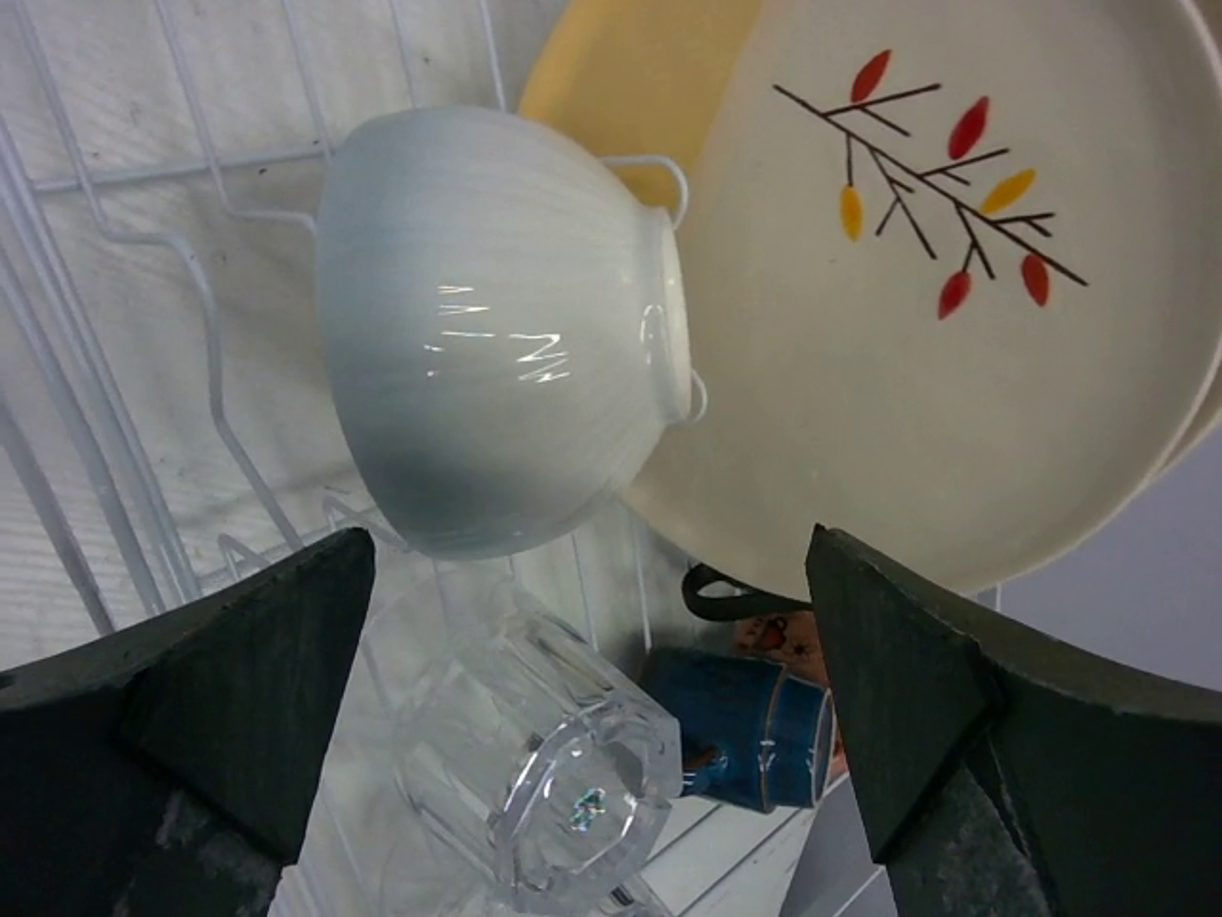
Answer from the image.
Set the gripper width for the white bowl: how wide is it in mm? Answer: 81
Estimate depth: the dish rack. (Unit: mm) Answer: 219
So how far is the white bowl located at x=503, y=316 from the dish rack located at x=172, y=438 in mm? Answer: 133
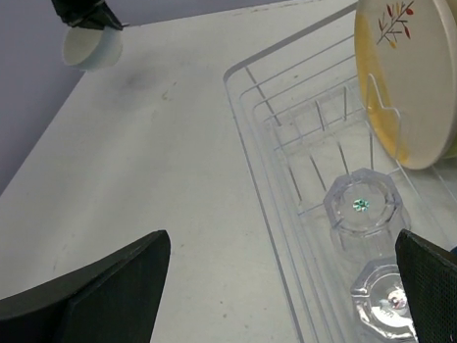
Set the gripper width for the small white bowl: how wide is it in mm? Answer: 68
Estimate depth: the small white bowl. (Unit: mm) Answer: 658
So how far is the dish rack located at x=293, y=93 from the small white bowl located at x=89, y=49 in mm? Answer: 365
